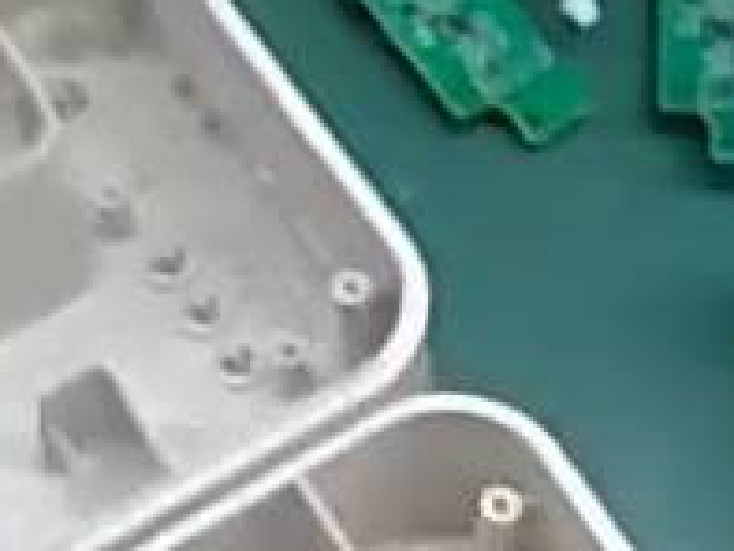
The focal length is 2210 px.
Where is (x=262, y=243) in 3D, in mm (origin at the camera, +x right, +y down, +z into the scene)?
(-14, -4, 305)

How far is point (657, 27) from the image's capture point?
0.40 metres

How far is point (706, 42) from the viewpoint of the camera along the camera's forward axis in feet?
1.30

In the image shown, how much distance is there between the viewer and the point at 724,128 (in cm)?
38.6

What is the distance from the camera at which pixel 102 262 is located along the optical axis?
0.30 metres

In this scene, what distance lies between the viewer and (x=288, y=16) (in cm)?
40.2

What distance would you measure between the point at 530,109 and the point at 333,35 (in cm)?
3.8

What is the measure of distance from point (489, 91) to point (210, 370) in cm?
11.6

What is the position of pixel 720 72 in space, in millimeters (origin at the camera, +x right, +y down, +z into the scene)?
(61, -35, 392)

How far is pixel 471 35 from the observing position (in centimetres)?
39.6

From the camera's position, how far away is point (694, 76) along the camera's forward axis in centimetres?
39.3

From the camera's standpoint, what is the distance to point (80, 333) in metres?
0.30

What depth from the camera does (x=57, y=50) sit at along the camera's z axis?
32.0 centimetres

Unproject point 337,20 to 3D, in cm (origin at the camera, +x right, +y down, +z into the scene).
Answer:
(-0.5, -4.6, 40.0)
